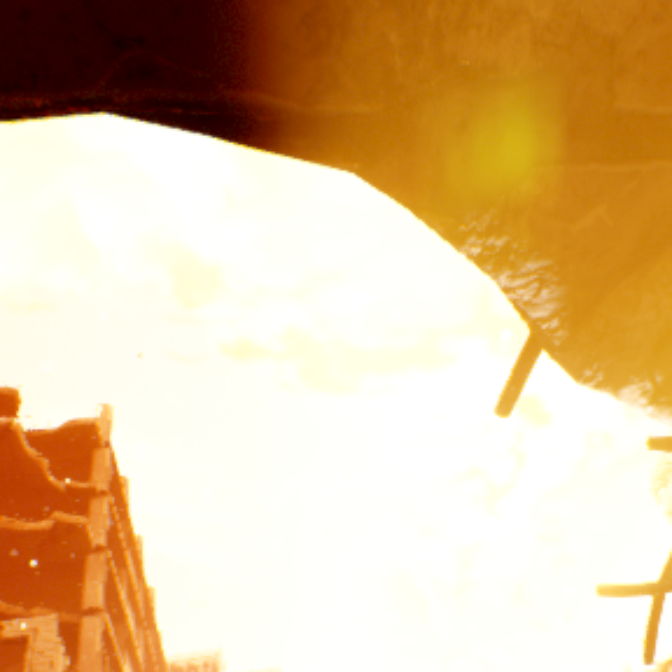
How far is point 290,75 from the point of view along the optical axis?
96cm

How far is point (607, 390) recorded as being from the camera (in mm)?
1353

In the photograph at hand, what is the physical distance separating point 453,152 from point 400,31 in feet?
0.55

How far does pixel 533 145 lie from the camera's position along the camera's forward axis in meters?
1.06

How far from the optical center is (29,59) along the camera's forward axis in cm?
91

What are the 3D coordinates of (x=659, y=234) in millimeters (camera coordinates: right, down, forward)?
(534, -161, 1200)

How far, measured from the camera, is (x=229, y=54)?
93 centimetres

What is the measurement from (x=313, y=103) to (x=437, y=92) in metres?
0.15

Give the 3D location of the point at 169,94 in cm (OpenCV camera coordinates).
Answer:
(-18, -27, 96)

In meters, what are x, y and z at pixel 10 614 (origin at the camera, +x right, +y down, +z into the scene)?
(-11.56, 10.28, 27.69)

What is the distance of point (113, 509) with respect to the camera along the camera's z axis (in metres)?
34.1

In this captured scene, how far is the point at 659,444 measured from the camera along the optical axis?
64.7 inches

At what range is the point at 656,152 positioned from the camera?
3.60 feet

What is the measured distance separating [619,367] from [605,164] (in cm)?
41

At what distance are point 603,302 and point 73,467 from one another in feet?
124

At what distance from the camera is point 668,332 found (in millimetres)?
1320

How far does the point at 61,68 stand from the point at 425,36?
41cm
